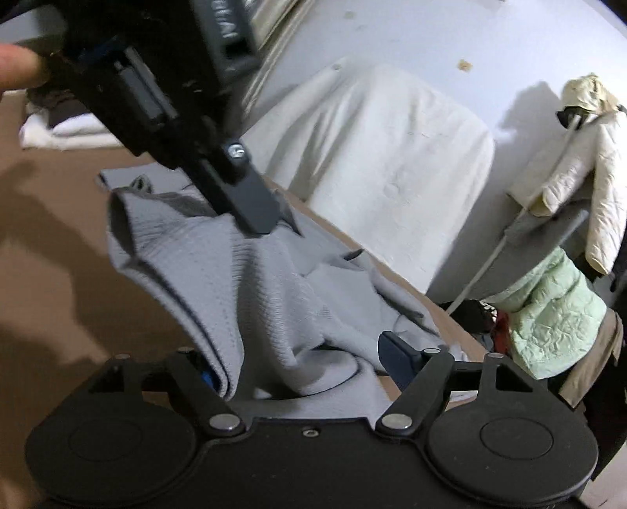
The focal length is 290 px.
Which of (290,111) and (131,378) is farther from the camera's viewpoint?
(290,111)

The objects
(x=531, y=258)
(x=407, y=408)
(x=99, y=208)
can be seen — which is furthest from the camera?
(x=531, y=258)

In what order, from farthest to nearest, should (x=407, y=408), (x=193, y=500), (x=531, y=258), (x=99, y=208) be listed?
(x=531, y=258) → (x=99, y=208) → (x=407, y=408) → (x=193, y=500)

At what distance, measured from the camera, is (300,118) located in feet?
2.89

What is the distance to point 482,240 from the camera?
0.98 m

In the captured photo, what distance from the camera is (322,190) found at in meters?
0.82

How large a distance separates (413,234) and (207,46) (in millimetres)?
821

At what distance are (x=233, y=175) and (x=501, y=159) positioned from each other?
1227 mm

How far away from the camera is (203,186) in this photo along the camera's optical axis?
13.6 centimetres

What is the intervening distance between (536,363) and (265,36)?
5.813 ft

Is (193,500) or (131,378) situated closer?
(193,500)

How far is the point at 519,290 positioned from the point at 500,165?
1.674ft

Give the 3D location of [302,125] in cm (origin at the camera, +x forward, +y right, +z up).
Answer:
(87.0, -0.6, 47.0)

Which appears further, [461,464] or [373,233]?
[373,233]

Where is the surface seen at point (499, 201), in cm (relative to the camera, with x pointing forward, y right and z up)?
(95.0, 77.8, 27.0)

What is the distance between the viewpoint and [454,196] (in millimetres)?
773

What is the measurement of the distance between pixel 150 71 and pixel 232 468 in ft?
0.43

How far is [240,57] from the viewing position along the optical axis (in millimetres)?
81

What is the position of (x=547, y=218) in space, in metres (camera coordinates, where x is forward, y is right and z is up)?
(0.615, 0.703, 0.146)

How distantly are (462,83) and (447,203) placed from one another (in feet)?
2.21

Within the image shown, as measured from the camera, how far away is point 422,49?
962mm

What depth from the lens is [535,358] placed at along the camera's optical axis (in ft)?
2.52

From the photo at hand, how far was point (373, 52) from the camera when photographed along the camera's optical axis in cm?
105.5
